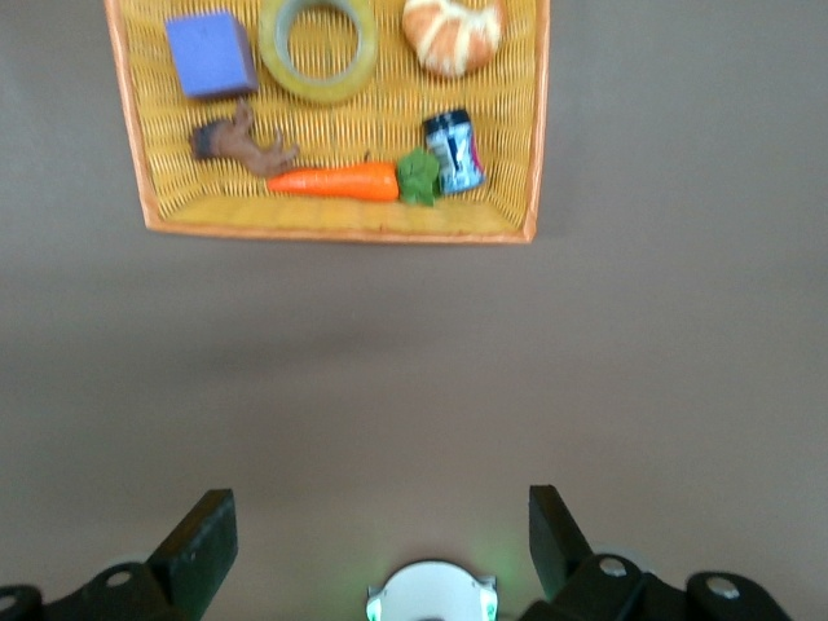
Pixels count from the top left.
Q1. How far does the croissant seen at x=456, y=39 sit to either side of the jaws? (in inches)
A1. Right: 2.0 inches

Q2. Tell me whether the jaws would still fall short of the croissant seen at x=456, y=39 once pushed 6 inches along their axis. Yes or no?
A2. Yes

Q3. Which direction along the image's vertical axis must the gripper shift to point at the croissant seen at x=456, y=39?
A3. Up

